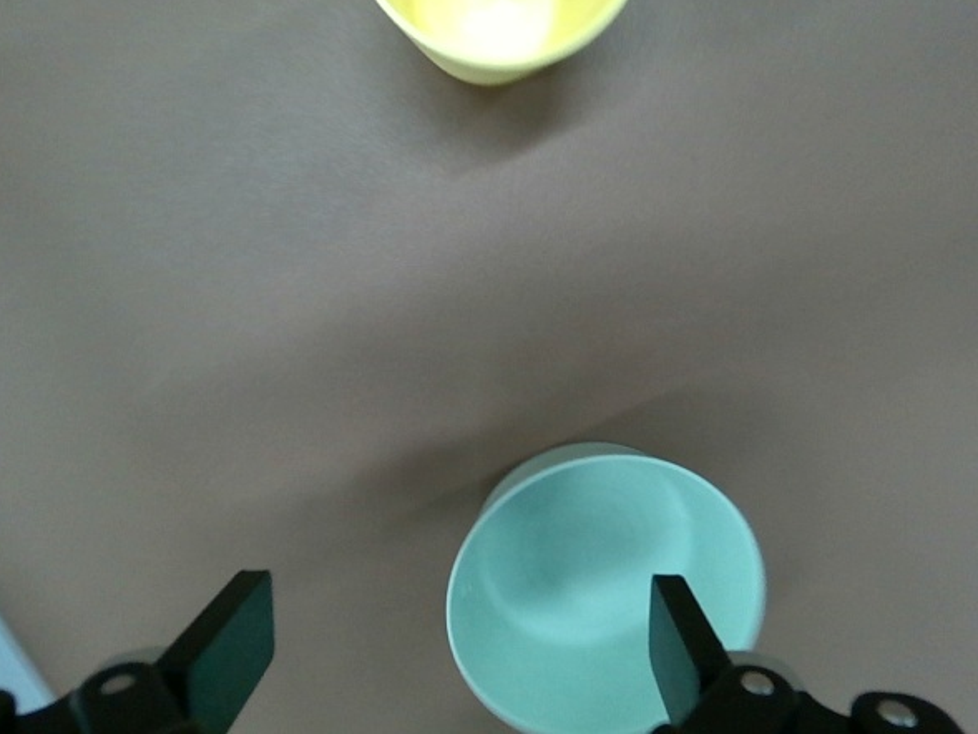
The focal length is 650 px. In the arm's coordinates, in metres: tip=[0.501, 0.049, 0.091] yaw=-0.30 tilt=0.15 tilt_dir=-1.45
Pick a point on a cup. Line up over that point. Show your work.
Cup: pixel (497, 7)
Spot straight below the gripper: (464, 438)
Offset right in the picture ~ 0.017 m
Offset up in the picture ~ 0.163 m
Picture right, in the arm's axes = (cos(yaw), sin(yaw)) = (cos(-0.30), sin(-0.30)) = (0.955, -0.296)
Picture up, in the arm's axes = (-sin(yaw), cos(yaw)) = (0.296, 0.955)
Move = offset right * picture right + offset up * picture up = 0.017 * (0.955, -0.296) + 0.163 * (0.296, 0.955) = (0.064, 0.151) m
New position = tip + move = (0.501, 0.049) + (0.064, 0.151) = (0.565, 0.200) m
Distance to move = sqrt(0.064**2 + 0.151**2) = 0.164 m
Already lined up (within 0.02 m)? 0.164 >= 0.02, so no
